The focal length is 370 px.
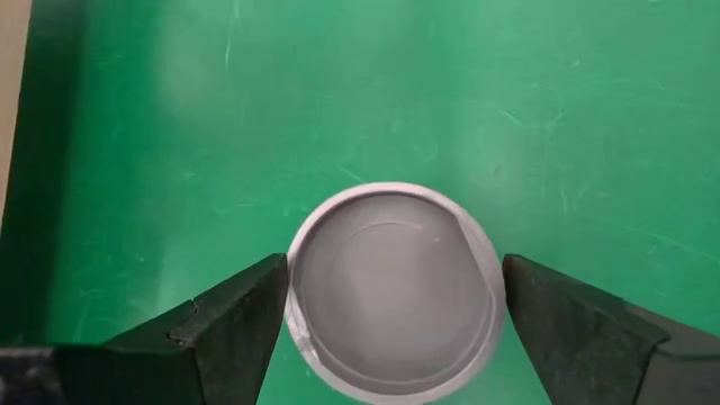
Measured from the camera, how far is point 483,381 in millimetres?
154

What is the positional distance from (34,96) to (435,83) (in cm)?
22.0

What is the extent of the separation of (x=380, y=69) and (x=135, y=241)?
0.493 feet

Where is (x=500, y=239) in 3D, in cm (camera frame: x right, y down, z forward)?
(5.9, 1.4, 15.7)

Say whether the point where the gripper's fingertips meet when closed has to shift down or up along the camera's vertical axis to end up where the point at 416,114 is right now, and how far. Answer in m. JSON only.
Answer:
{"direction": "up", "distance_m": 0.061}

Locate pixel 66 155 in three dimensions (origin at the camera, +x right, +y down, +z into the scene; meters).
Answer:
(-0.161, -0.027, 0.195)

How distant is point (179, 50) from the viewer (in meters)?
0.189

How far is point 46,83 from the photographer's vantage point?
200 millimetres

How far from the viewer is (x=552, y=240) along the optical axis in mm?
154

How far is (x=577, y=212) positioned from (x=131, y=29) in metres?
0.241

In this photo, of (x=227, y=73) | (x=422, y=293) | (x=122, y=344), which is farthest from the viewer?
(x=227, y=73)

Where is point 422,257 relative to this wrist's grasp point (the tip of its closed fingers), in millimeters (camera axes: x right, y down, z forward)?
(8, -3, 5)

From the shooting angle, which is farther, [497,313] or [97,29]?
[97,29]

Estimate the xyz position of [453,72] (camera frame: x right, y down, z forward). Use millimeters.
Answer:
(41, -61, 165)

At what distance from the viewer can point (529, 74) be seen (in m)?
0.160

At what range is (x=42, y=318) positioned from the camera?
19.1cm

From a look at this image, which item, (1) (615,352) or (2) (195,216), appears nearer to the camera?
(1) (615,352)

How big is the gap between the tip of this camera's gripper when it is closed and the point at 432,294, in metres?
0.015

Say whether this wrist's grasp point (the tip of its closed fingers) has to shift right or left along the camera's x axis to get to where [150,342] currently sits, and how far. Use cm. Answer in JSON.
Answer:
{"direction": "left", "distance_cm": 4.4}

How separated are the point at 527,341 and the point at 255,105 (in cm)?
15.4

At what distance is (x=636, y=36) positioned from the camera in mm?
154

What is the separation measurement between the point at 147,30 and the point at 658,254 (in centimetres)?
26.5

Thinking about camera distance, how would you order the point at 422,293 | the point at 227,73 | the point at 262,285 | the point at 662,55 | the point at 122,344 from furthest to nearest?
the point at 227,73 → the point at 662,55 → the point at 422,293 → the point at 262,285 → the point at 122,344

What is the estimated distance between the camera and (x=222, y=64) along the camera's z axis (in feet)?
0.604

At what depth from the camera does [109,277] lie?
0.186m

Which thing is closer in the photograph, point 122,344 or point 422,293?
point 122,344

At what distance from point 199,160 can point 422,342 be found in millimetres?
139
